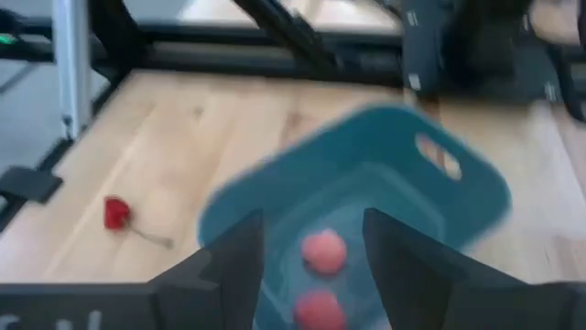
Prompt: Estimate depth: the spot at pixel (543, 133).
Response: 9.7 in.

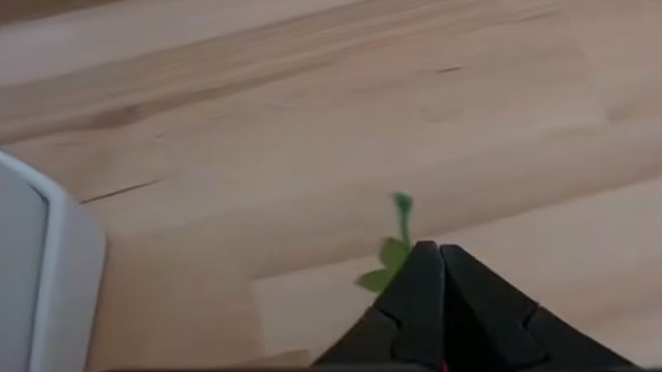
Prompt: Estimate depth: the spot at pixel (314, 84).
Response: 6.9 in.

